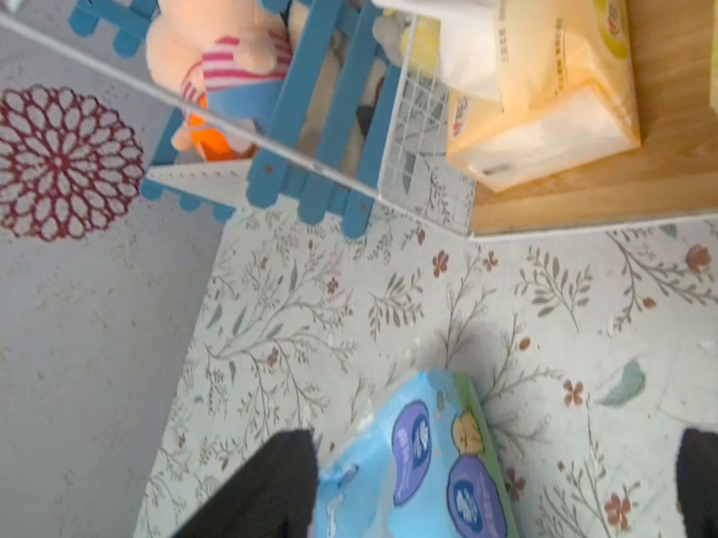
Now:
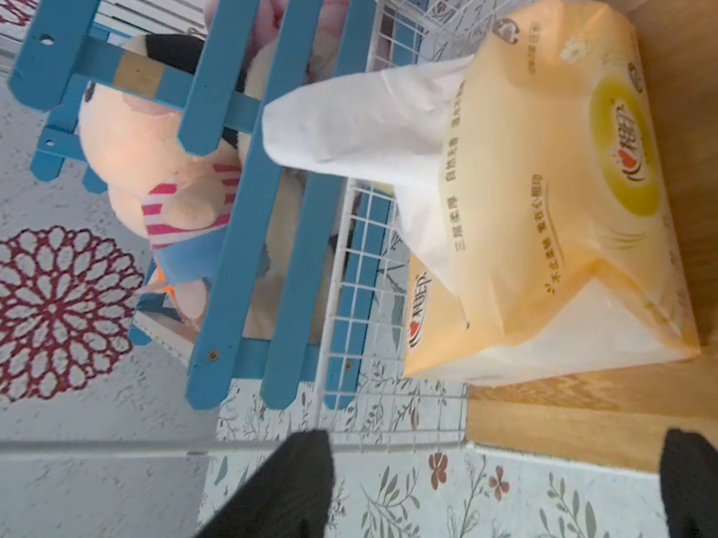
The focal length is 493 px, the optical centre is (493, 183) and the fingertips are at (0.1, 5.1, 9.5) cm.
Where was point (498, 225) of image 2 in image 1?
[532, 46]
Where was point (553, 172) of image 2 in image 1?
[569, 20]
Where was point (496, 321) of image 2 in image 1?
[523, 106]
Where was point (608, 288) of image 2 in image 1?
[593, 92]
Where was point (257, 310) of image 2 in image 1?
[297, 151]
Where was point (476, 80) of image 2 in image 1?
out of view
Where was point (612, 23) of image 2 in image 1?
out of view
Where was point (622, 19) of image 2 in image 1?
out of view
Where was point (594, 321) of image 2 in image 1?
[581, 112]
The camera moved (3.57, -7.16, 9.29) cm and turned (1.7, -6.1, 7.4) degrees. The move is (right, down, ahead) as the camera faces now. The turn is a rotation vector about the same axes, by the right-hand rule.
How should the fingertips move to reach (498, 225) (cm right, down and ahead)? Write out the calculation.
In image 1: (532, 46)
Lens distortion: small, but non-square pixels can throw off triangulation
Depth by eye ≈ 15.0 cm
Right of the camera = (x − centre x) × depth ÷ focal length = (498 − 493) × 15.0 ÷ 493 = 0.2 cm
Down from the camera = (y − centre y) × depth ÷ focal length = (225 − 183) × 15.0 ÷ 493 = 1.3 cm
From the fingertips = (right, down, depth) − fingertips = (0.2, 1.3, 15.0) − (0.1, 5.1, 9.5) = (0.1, -3.8, 5.5) cm
Between the fingers? no
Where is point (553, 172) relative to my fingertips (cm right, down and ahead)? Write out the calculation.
In image 1: (569, 20)
Lens distortion: small, but non-square pixels can throw off triangulation
Depth by eye ≈ 14.8 cm
Right of the camera = (x − centre x) × depth ÷ focal length = (553 − 493) × 14.8 ÷ 493 = 1.8 cm
Down from the camera = (y − centre y) × depth ÷ focal length = (172 − 183) × 14.8 ÷ 493 = -0.3 cm
From the fingertips = (right, down, depth) − fingertips = (1.8, -0.3, 14.8) − (0.1, 5.1, 9.5) = (1.7, -5.4, 5.3) cm
Between the fingers? no
